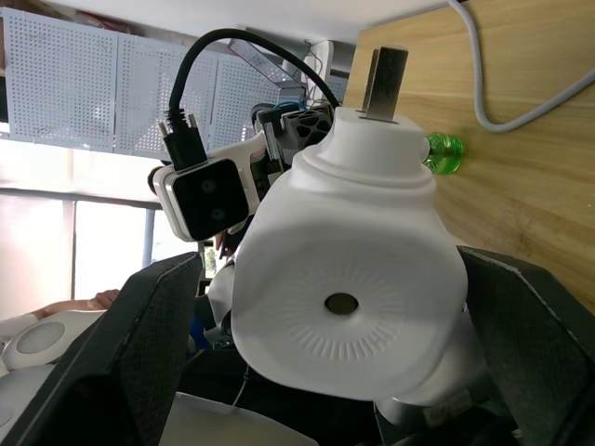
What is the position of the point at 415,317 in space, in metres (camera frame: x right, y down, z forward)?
(0.029, 0.023, 0.089)

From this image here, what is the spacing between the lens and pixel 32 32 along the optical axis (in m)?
1.14

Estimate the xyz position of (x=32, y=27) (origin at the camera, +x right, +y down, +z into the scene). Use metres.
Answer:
(-0.853, -0.632, 1.131)

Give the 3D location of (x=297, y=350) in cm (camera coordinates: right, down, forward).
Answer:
(0.0, 3.3, 9.4)

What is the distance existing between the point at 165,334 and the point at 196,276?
2.5 cm

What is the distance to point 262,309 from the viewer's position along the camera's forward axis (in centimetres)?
9.5

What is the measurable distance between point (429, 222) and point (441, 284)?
0.049 ft

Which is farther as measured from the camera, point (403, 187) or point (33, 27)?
point (33, 27)

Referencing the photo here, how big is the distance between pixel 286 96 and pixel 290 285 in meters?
1.08

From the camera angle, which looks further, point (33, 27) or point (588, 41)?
point (33, 27)

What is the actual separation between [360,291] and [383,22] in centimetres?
60.4

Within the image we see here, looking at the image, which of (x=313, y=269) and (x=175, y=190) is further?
(x=175, y=190)

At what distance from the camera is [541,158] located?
300mm

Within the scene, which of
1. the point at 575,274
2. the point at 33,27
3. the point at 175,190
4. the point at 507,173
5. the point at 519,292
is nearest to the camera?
the point at 519,292

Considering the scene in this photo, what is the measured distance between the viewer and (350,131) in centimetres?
8.2

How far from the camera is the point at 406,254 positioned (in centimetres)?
8.0

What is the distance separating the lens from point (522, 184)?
31.5 centimetres

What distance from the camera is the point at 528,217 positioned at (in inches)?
12.08

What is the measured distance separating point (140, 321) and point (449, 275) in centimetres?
6.6

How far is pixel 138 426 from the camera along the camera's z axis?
66 millimetres

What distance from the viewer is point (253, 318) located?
0.09 meters

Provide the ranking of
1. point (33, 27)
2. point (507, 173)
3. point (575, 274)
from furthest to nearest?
point (33, 27) > point (507, 173) > point (575, 274)
